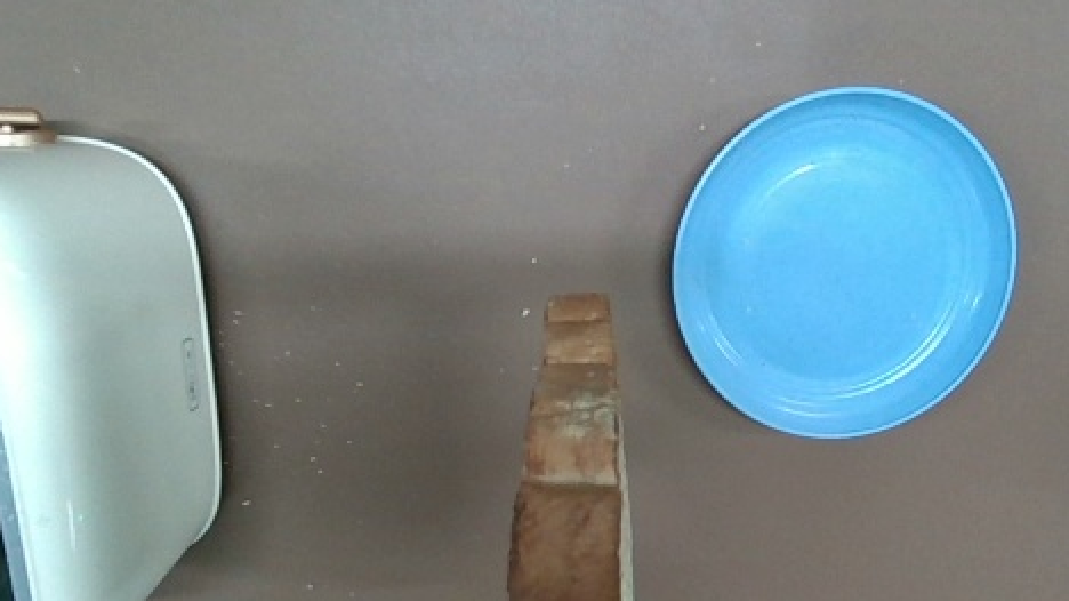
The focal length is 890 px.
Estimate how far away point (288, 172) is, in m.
0.471
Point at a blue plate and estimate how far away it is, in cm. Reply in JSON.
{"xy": [846, 238], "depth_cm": 50.7}
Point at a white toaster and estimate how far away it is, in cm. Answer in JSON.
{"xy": [55, 437], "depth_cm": 33.9}
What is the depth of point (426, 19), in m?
0.458
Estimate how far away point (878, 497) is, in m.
0.562
